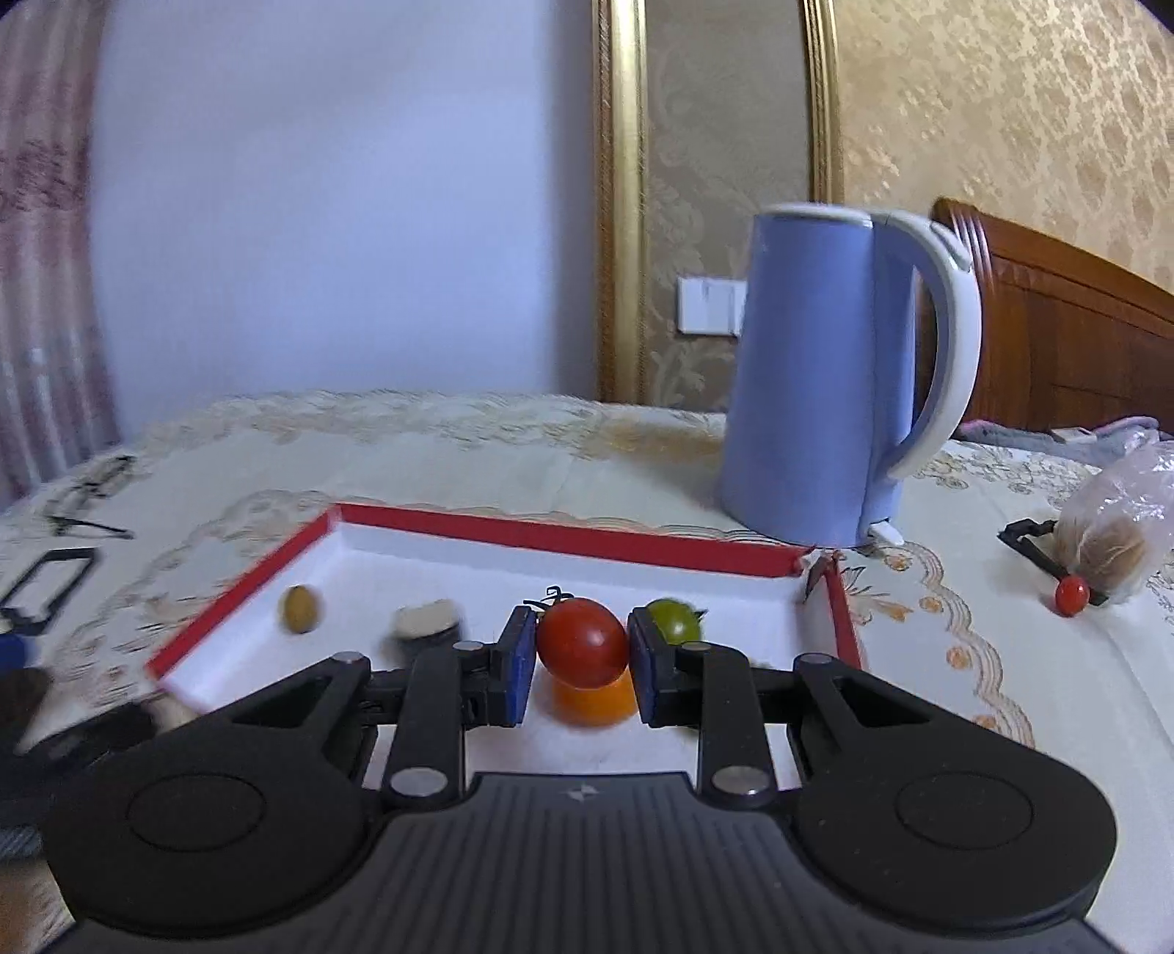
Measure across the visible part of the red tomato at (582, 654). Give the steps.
Physical span ≈ 2.2 cm
Opposite edges: (582, 598), (582, 688)
Span in pixels = 688 - 598 = 90 px
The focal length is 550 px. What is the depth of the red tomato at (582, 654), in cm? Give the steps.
Depth = focal length * physical span / span in pixels = 550 * 2.2 / 90 = 13.4 cm
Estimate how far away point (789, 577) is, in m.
0.291
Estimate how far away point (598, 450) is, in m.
0.522
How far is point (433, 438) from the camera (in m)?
0.551
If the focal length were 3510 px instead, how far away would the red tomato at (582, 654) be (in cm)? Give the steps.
Depth = focal length * physical span / span in pixels = 3510 * 2.2 / 90 = 85.8 cm
